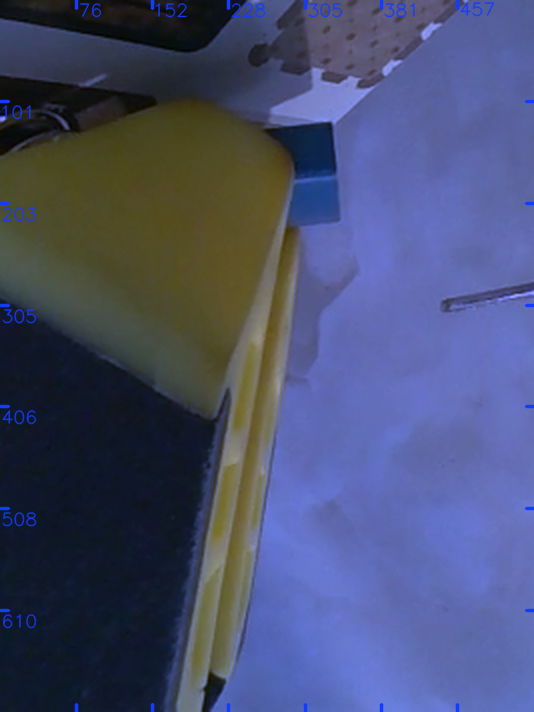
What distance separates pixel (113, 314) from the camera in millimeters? 67 mm.
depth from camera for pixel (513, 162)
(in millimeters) 151 mm.
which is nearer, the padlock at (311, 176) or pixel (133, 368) Pixel (133, 368).
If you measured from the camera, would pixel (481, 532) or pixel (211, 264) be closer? Pixel (211, 264).
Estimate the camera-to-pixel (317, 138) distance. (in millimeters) 90 mm.
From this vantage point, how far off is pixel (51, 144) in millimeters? 77 mm.
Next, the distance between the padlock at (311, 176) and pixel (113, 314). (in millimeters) 33 mm.
